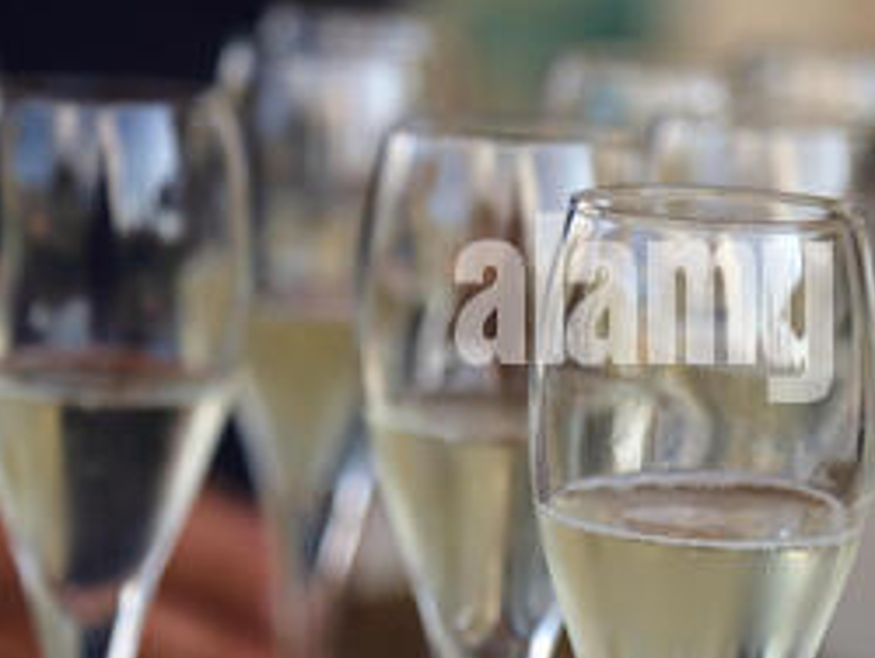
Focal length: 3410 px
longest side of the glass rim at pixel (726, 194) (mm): 52
